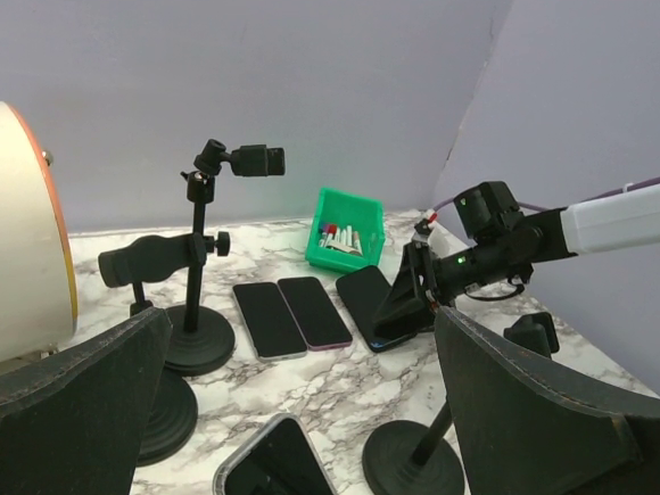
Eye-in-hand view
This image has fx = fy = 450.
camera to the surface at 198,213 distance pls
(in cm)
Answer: 46.2 centimeters, roughly.
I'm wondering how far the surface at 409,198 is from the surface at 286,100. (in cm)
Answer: 42.1 centimeters or so.
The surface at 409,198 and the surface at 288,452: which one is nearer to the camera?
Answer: The surface at 288,452 is nearer the lens.
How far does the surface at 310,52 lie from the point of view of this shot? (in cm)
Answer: Looks like 72.0 centimeters.
